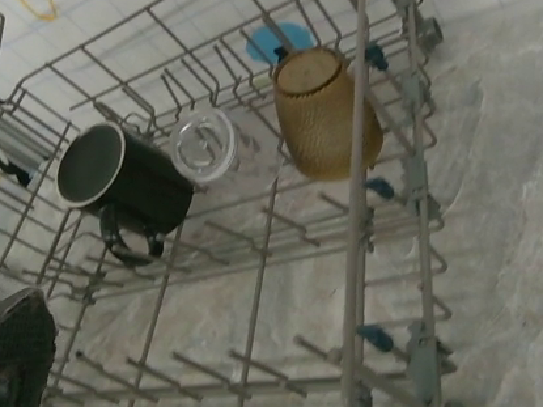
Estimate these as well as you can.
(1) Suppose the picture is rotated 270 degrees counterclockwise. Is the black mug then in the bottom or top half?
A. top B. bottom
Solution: A
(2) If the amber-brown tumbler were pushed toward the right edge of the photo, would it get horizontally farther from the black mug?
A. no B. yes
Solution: B
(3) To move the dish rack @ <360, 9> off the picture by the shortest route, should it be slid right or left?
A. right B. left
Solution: A
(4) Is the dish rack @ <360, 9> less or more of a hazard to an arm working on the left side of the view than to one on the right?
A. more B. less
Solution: B
